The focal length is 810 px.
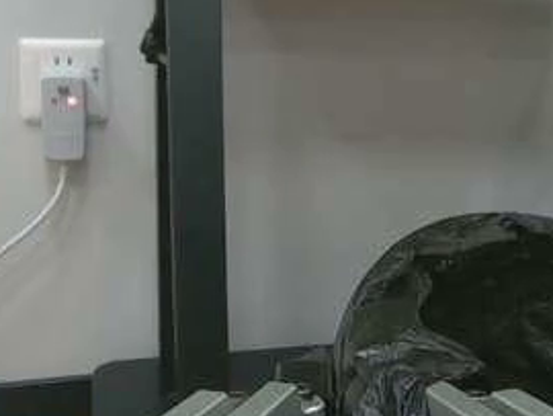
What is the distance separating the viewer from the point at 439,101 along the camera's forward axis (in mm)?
944

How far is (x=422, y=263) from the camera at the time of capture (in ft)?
0.919

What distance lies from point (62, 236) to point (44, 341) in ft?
0.396

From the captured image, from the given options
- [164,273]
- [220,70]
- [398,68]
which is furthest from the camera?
[398,68]

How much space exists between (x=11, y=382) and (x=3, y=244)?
157 mm

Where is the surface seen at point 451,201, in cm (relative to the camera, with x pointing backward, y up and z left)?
(-98.1, 0.8, -21.3)

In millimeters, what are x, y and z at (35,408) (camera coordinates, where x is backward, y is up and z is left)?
(-907, -222, 267)

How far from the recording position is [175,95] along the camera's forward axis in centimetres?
60.6

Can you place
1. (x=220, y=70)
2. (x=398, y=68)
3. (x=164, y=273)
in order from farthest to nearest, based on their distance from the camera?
(x=398, y=68)
(x=164, y=273)
(x=220, y=70)

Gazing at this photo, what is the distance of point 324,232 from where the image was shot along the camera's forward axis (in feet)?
3.109

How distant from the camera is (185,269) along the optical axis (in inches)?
24.19

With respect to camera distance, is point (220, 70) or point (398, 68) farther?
point (398, 68)

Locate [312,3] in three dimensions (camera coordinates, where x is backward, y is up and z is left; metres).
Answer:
(-0.879, 0.224, -0.039)

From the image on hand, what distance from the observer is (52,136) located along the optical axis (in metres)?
0.818

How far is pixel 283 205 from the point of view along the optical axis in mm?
927

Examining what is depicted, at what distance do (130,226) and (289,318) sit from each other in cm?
21.9

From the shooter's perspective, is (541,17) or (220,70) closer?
(220,70)

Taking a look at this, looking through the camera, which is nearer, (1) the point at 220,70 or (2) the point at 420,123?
(1) the point at 220,70

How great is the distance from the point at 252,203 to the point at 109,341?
0.728ft

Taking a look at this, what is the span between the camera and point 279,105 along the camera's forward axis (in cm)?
89.8

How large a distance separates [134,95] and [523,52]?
0.462m

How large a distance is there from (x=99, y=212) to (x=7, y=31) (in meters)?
0.208

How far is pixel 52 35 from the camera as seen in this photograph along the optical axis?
0.821 m
